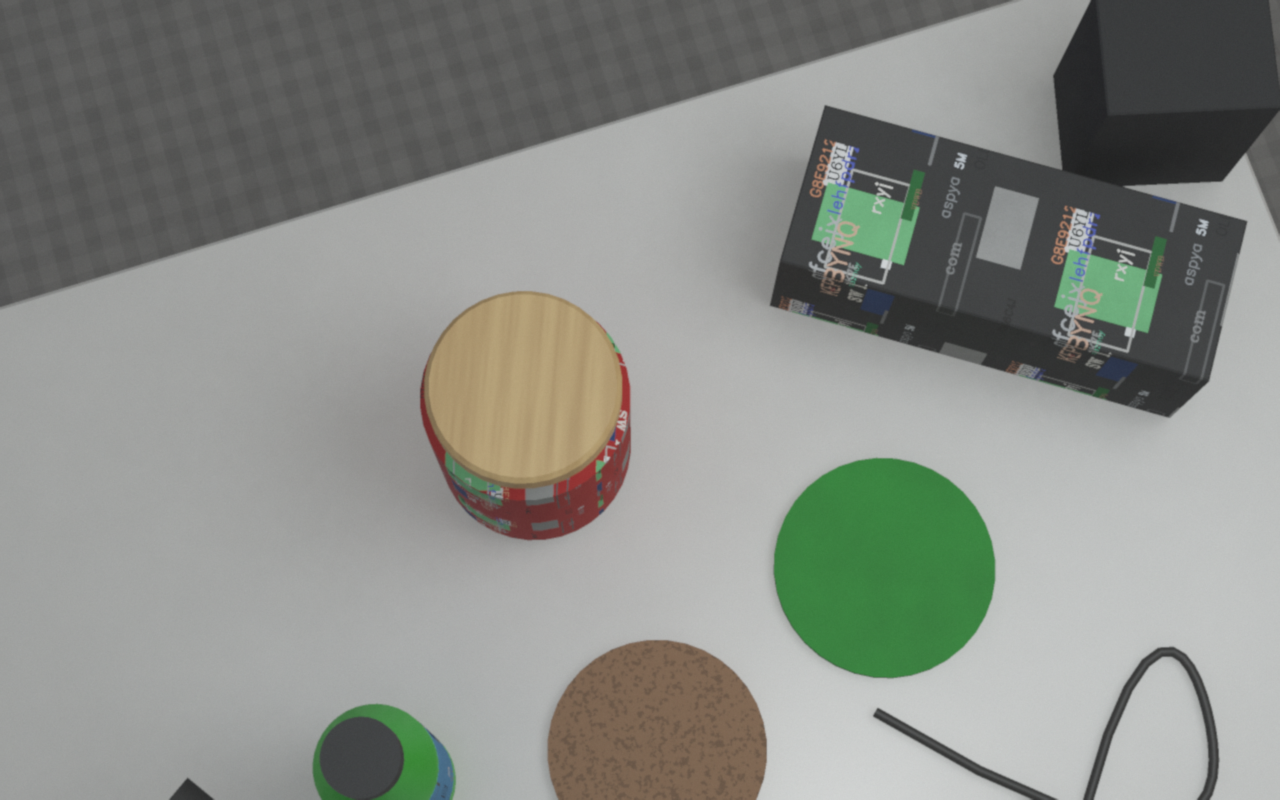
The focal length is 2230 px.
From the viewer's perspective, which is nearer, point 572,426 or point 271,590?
point 572,426

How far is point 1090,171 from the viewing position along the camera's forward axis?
1.01 m

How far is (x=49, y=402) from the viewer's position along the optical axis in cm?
100.6

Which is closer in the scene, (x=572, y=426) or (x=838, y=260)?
(x=572, y=426)

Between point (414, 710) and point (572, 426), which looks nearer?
point (572, 426)

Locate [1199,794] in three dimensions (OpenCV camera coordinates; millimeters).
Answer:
(243, 171, 969)

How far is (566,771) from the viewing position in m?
0.97

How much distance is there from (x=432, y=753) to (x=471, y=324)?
16.9 centimetres

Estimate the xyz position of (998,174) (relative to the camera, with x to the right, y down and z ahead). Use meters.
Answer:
(0.153, -0.097, 0.956)

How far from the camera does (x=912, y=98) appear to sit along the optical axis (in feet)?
3.41

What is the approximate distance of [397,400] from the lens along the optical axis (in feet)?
3.30

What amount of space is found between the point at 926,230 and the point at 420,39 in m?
1.07

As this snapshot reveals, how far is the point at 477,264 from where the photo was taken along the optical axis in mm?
1022

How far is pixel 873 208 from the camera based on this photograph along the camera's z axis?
0.95 meters

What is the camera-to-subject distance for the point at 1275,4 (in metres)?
1.95

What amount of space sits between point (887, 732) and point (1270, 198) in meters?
1.08

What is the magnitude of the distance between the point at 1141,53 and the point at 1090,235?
79 millimetres
